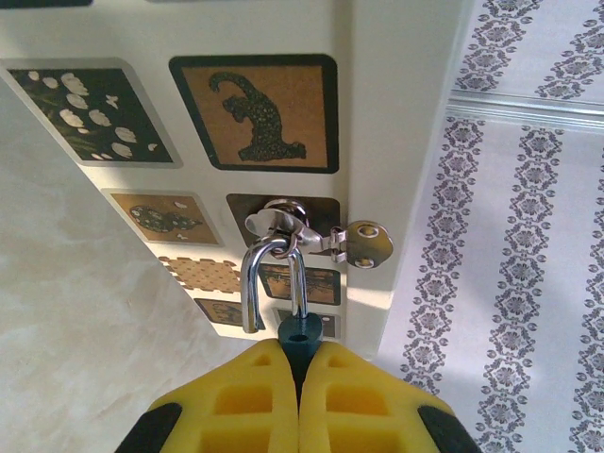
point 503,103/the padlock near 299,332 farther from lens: Point 503,103
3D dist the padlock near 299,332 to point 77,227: 4 inches
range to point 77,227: 5 inches
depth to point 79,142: 3 inches
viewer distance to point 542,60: 23 inches
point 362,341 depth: 6 inches
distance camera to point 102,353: 6 inches
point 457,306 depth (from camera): 26 inches
